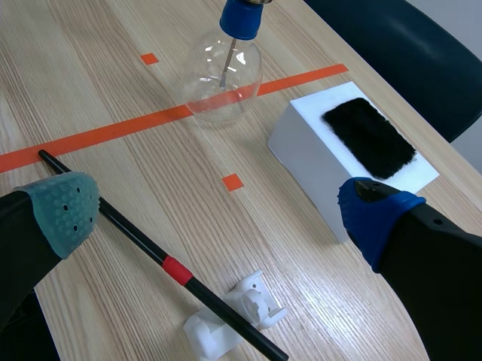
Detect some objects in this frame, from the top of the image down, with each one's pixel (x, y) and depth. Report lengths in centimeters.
dark blue chair: [435, 73]; 54.9 cm
clear glass bulb: [221, 79]; 32.0 cm
black fur patch: [369, 136]; 32.3 cm
white box: [300, 140]; 33.4 cm
black rod: [196, 288]; 24.2 cm
white plastic holder: [209, 338]; 23.3 cm

